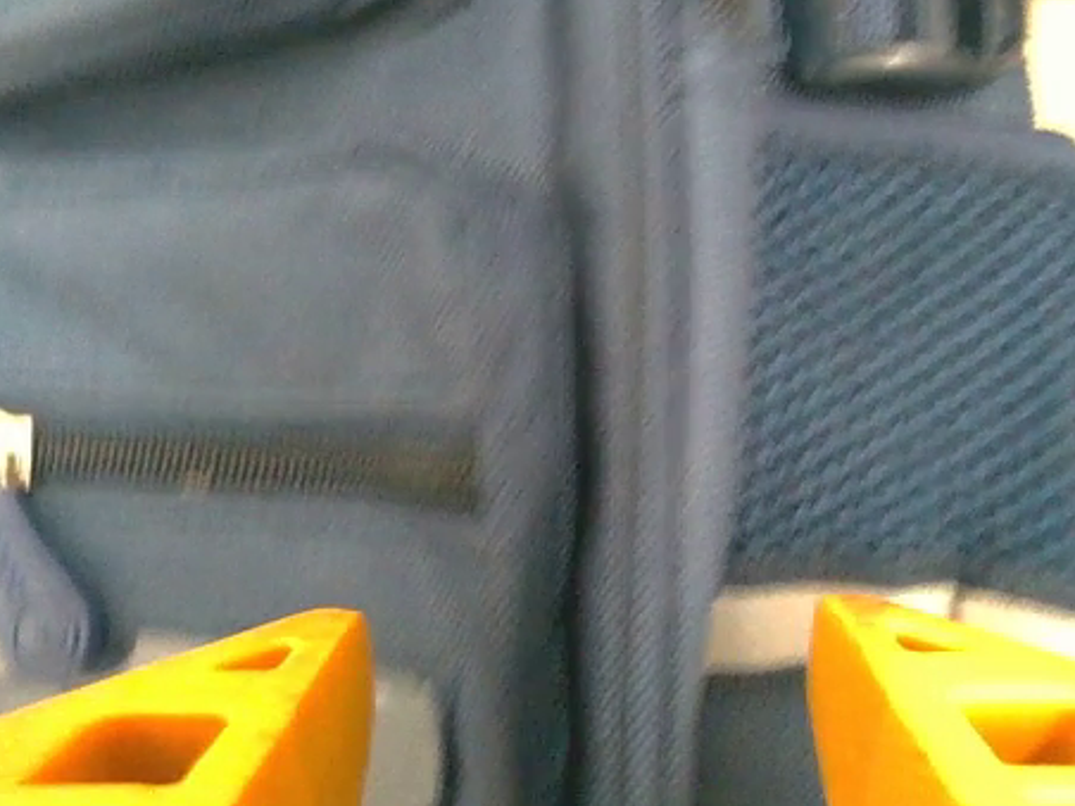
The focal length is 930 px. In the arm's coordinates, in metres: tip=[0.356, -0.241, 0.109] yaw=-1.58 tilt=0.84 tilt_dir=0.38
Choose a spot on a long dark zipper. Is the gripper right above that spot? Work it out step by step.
Long dark zipper: pixel (212, 469)
Spot straight below the gripper: (633, 635)
Error right in the picture ≈ -0.063 m
Error up in the picture ≈ 0.021 m
Picture right, in the arm's axes = (cos(yaw), sin(yaw)) = (cos(-1.58), sin(-1.58)) = (-0.009, -1.000)
Picture up, in the arm's axes = (-sin(yaw), cos(yaw)) = (1.000, -0.009)
Move = error right × picture right + error up × picture up = -0.063 × (-0.009, -1.000) + 0.021 × (1.000, -0.009) = (0.022, 0.063) m
New position = tip + move = (0.356, -0.241) + (0.022, 0.063) = (0.378, -0.178) m
Distance to move = √(0.022² + 0.063²) = 0.067 m
Lined up (within 0.02 m)? 0.067 ≥ 0.02, so no
